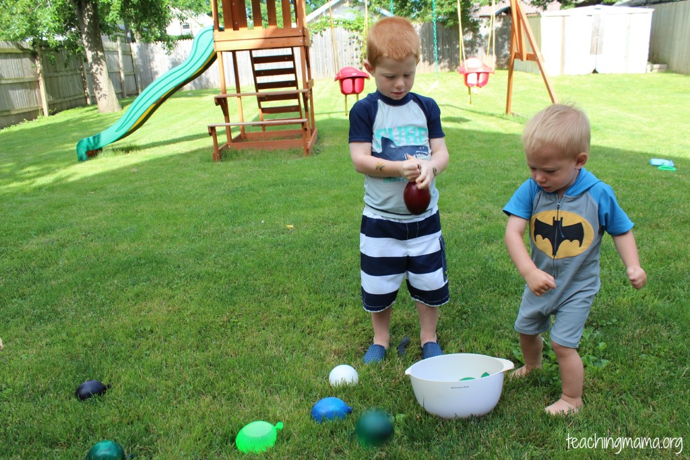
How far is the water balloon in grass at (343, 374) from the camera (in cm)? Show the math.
Endpoints: (328, 375), (358, 375)
True size ≈ 13.8 cm
Apparent size = 358 - 328 = 30 px
Focal length ≈ 540 px
Distance from the camera = focal length · true size / apparent size = 540 · 13.8 / 30 = 248.4 cm
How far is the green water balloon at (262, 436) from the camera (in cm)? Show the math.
Endpoints: (235, 437), (277, 437)
True size ≈ 15.9 cm
Apparent size = 277 - 235 = 42 px
Distance from the camera = focal length · true size / apparent size = 540 · 15.9 / 42 = 204.4 cm
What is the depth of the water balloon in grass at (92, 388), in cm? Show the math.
Endpoints: (75, 395), (110, 385)
True size ≈ 16.7 cm
Apparent size = √((110 - 75)² + (395 - 385)²) = 36 px
Distance from the camera = focal length · true size / apparent size = 540 · 16.7 / 36 = 250.5 cm
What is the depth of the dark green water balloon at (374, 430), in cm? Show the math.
Endpoints: (355, 427), (394, 427)
True size ≈ 14.8 cm
Apparent size = 394 - 355 = 39 px
Distance from the camera = focal length · true size / apparent size = 540 · 14.8 / 39 = 204.9 cm
